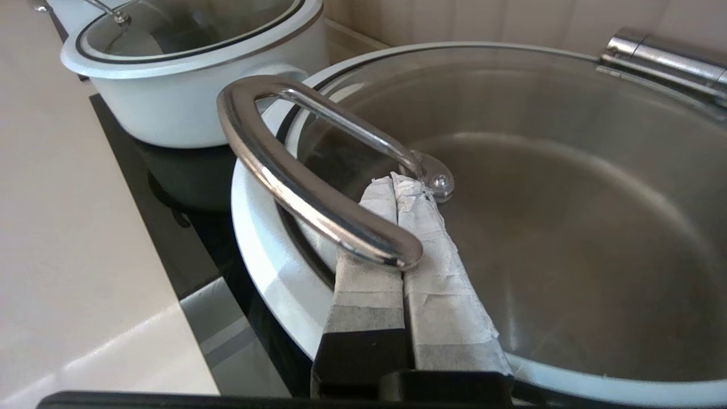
Point (225, 151) is how far from the camera? A rough figure will do. Tell me briefly.
Roughly 466mm.
For this image, determine the depth of point (13, 304). A rough figure will do. Tell me briefly.
Somewhere near 326mm.
What is the distance between the camera and point (541, 33)? A rough figure will do. Tell me briefly.
I'd estimate 376mm.
Distance of point (226, 239) relative to point (225, 151)? A rough figure will do. Tell me briefly.
They're about 154mm apart.
Pick the farther one: point (145, 374) or point (226, 239). Tell me briefly.
Point (226, 239) sits farther back.
